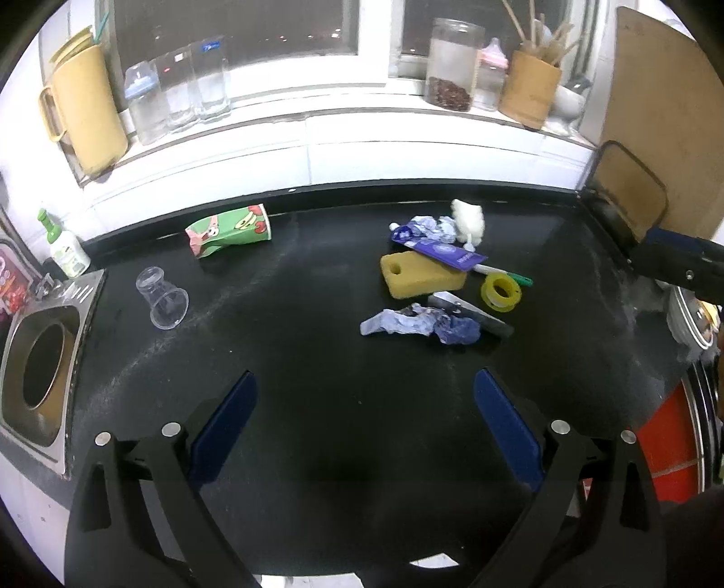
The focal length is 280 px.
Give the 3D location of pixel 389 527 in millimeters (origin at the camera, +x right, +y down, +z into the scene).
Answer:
(26, 229, 201)

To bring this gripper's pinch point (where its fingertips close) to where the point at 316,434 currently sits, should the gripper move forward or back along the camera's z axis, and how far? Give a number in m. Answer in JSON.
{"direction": "forward", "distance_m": 0.128}

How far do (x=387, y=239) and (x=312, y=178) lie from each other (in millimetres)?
163

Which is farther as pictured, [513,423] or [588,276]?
[588,276]

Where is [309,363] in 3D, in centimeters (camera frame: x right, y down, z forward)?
(-6.0, 7.9, 30.5)

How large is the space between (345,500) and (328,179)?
0.456m

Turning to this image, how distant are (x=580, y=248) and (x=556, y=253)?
0.309 feet

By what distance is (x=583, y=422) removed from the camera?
0.833ft

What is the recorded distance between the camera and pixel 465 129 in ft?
1.278

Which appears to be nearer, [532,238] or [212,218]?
[212,218]

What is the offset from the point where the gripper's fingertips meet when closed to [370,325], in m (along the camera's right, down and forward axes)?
(0.009, 0.003, 0.192)

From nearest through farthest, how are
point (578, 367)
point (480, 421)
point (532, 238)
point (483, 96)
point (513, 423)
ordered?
1. point (513, 423)
2. point (480, 421)
3. point (578, 367)
4. point (483, 96)
5. point (532, 238)

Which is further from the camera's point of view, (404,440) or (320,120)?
(320,120)

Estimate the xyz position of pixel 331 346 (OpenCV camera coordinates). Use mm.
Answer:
(-36, 61, 319)

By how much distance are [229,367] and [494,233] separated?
468 mm

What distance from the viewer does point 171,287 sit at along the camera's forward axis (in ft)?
1.146

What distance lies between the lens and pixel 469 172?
46.5 cm

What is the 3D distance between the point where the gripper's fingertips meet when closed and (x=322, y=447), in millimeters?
176

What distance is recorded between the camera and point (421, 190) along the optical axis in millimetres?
471

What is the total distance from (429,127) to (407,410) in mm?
412

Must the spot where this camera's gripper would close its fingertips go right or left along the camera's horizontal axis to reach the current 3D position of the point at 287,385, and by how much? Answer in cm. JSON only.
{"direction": "left", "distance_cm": 8.3}

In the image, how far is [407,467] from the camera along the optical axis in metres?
0.240

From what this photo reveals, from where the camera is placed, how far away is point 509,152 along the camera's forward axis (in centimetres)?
43.1

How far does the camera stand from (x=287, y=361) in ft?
1.002

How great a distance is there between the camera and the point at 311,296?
1.177 ft

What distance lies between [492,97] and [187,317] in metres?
0.623

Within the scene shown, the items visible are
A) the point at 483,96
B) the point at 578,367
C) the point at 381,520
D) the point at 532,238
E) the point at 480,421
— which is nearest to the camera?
the point at 381,520
